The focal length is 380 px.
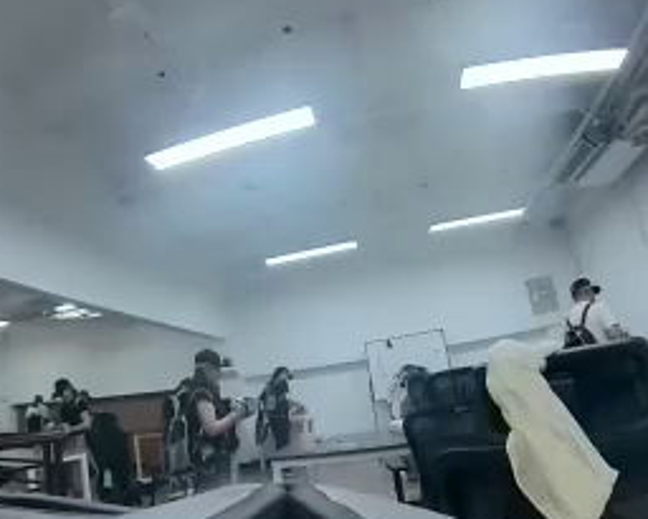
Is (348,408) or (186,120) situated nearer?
(186,120)

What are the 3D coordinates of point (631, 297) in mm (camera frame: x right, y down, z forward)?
(3843, 381, 4130)

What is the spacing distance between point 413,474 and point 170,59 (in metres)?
3.29

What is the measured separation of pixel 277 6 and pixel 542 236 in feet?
16.08

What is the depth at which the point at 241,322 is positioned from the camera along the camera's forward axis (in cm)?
560.2

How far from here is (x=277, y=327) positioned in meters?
5.53

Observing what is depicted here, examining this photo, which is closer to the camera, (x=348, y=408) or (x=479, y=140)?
(x=479, y=140)

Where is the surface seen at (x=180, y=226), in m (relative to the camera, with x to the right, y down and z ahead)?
(-1.922, -0.470, 4.968)

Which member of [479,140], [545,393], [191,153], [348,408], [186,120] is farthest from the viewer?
[348,408]

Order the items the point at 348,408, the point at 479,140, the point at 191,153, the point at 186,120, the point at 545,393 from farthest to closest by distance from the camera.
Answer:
1. the point at 348,408
2. the point at 479,140
3. the point at 186,120
4. the point at 191,153
5. the point at 545,393

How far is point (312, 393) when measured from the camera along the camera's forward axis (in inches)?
205.04

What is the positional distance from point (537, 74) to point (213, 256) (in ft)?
15.61

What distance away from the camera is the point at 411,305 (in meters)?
5.41

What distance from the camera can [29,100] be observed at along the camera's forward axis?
2.68 metres

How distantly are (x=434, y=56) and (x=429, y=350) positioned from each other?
359.9cm

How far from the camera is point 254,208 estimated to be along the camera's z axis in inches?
193.44

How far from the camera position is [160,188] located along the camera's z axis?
13.687 feet

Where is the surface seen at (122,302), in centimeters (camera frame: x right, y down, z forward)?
(-224.3, 45.1, 390.8)

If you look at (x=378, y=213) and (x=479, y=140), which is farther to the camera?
(x=378, y=213)

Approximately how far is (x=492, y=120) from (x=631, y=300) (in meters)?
2.81

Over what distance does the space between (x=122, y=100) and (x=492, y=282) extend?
5.12 metres

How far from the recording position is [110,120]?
3.15 metres

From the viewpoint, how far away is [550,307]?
205.36 inches
